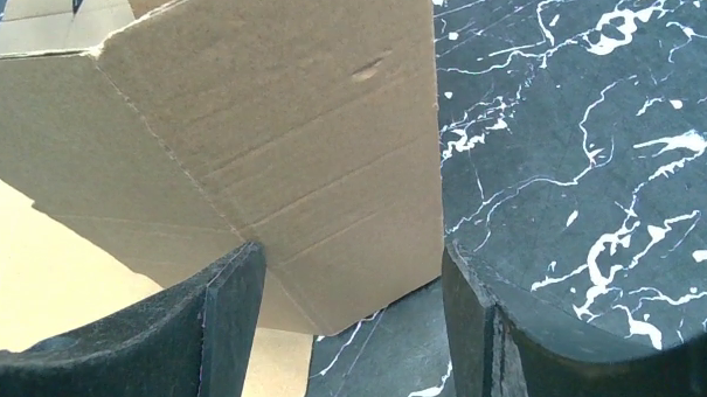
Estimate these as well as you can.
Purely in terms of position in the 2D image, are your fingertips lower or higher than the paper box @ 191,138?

lower

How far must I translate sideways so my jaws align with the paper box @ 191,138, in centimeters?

3.5 cm left

